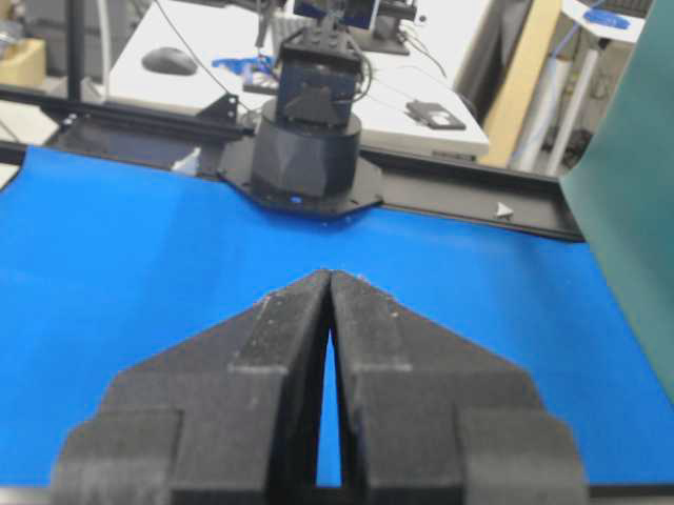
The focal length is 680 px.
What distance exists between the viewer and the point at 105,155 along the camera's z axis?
2.746 ft

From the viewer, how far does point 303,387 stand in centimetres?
9.8

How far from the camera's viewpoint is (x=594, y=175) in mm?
907

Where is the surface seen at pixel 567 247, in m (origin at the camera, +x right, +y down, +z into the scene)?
(0.288, -0.016, 0.840)

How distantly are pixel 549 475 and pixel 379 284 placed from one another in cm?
62.2

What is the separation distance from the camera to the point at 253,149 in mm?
825

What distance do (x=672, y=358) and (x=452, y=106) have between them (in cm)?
80.2

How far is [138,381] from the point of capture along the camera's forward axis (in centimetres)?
8.6

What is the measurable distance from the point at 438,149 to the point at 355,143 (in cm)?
44.7

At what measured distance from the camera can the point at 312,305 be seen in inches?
4.89

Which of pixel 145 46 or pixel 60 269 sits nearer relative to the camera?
pixel 60 269

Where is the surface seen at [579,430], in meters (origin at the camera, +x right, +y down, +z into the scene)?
(0.209, 0.143, 0.577)

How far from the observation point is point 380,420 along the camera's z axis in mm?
81

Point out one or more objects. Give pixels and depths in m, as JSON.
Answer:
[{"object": "cluttered white desk", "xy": [421, 109], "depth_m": 1.282}, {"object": "pale grey-green curtain", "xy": [631, 209], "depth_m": 0.785}]

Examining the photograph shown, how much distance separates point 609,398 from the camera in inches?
24.42

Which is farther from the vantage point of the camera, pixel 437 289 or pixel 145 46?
pixel 145 46

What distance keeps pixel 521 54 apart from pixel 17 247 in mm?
2249
